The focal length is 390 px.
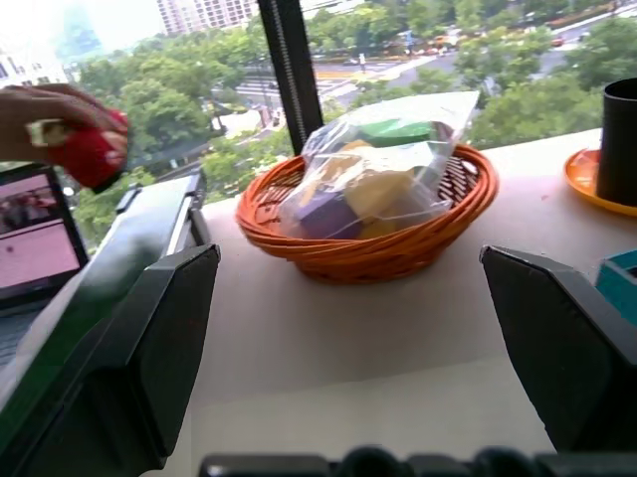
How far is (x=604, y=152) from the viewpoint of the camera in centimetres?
38.5

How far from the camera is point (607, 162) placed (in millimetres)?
385

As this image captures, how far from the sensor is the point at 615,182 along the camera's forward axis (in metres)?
0.387

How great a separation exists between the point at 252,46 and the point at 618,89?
0.566m

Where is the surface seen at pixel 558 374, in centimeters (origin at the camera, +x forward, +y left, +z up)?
(7.4, -4.6, -2.6)

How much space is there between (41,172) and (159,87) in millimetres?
288

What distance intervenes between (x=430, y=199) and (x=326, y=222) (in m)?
0.095

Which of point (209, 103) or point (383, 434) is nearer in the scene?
point (383, 434)

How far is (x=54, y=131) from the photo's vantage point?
0.336 meters

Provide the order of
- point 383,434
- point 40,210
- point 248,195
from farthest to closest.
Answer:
point 40,210
point 248,195
point 383,434

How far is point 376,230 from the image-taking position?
35.5 centimetres

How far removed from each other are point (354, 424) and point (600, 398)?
0.230 m

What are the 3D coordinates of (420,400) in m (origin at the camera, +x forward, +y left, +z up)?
(0.272, -0.072, -0.114)

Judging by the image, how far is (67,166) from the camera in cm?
34.6

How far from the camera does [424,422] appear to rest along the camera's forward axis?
0.259 meters

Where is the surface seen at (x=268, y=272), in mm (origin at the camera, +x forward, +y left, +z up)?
(441, 55, -38)

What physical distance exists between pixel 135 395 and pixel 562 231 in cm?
43.1

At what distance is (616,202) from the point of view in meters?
0.394

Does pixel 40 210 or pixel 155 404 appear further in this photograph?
pixel 40 210

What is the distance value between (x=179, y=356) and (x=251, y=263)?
0.390m

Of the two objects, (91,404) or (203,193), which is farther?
(203,193)

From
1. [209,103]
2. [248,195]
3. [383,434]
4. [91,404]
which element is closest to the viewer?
[91,404]

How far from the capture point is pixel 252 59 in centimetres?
72.7
